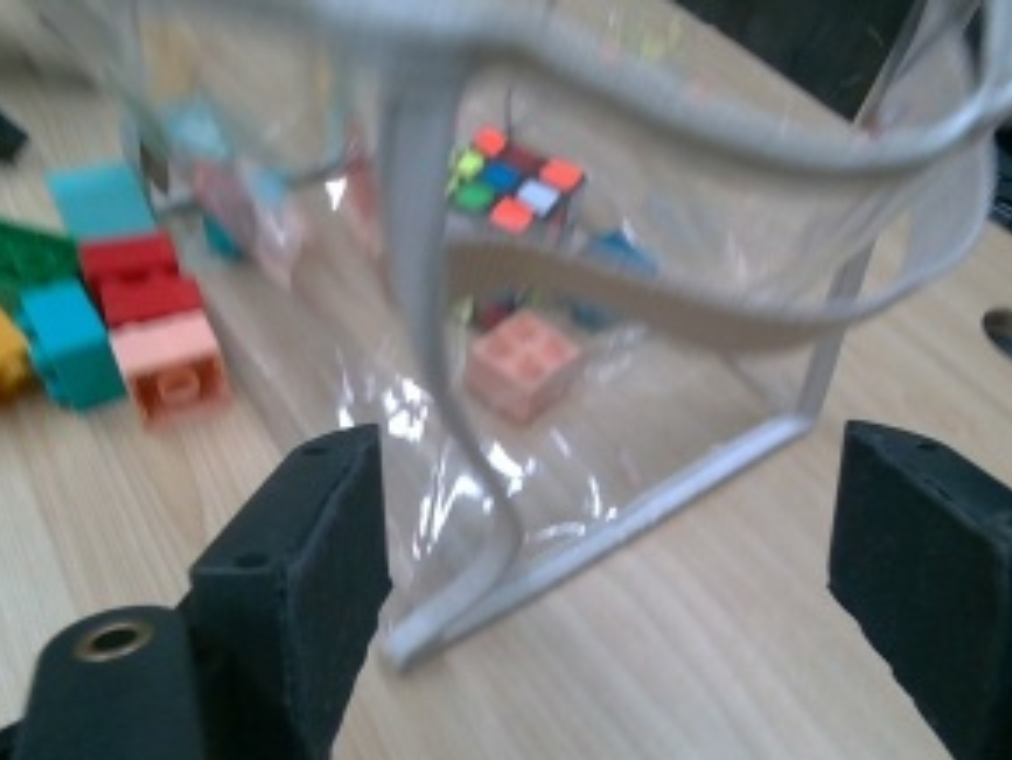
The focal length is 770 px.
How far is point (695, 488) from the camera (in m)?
0.291
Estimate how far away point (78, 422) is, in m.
0.268
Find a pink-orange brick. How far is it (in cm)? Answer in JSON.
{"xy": [523, 369], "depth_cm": 29.0}
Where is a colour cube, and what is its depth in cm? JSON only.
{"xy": [513, 180], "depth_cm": 30.4}
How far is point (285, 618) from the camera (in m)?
0.065
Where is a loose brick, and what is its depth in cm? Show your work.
Location: (68, 323)
Edges: (49, 287), (88, 406)
Size in the image = √((88 − 49)² + (406 − 287)²) = 125 px
Real size ≈ 4.3 cm
Depth = focal length × real size ÷ size in the image = 770 × 4.3 ÷ 125 = 26.5 cm
